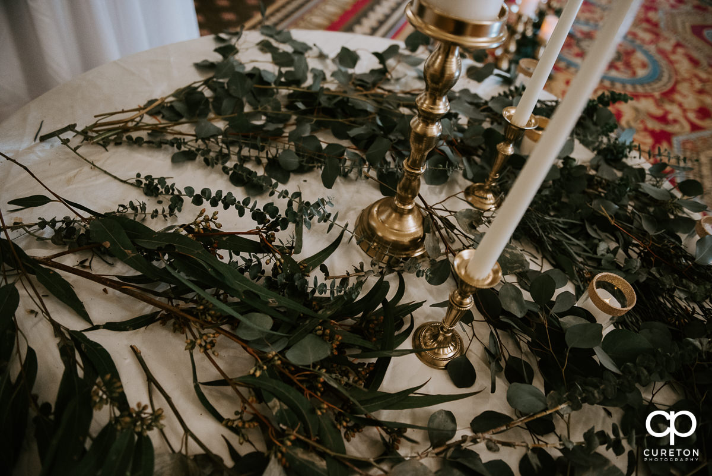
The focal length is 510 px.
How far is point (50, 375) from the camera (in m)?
0.473
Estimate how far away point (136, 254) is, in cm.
51.1
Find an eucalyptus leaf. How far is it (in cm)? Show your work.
Location: (308, 350)
Endpoints: (285, 356), (330, 344)
Apparent size = √((330 - 285)² + (356 - 344)²) = 47 px
True size ≈ 4.3 cm
Depth = focal length · true size / apparent size = 510 · 4.3 / 47 = 46.7 cm
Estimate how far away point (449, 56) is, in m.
0.486
